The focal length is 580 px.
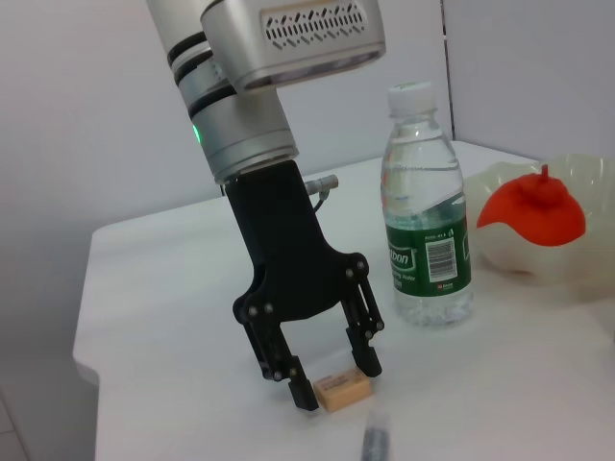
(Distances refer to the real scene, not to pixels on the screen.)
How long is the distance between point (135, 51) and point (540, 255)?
630 millimetres

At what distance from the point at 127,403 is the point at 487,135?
0.691m

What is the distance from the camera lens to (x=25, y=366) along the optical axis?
2.990 feet

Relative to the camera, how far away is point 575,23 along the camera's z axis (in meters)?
0.668

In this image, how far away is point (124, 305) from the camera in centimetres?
57.8

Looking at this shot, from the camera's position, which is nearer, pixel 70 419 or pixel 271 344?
pixel 271 344

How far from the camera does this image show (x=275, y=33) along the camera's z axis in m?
0.270

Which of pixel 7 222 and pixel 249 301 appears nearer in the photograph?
pixel 249 301

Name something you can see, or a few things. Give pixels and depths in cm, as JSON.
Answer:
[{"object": "small tan eraser", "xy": [343, 389], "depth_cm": 36.7}, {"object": "bottle", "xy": [423, 221], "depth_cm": 40.6}]

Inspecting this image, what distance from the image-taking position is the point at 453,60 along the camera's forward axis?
3.104ft

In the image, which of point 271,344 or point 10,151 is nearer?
point 271,344

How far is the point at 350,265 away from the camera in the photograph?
1.157 ft

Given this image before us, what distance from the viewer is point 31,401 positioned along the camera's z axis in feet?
3.048

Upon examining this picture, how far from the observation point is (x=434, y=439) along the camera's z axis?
0.326 m

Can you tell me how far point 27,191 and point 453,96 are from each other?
0.676 m

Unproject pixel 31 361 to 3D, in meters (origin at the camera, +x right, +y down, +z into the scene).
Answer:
(-0.439, 0.202, 0.912)

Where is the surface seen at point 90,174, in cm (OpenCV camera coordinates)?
(-32.5, -8.4, 85.3)

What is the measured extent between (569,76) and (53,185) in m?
0.703
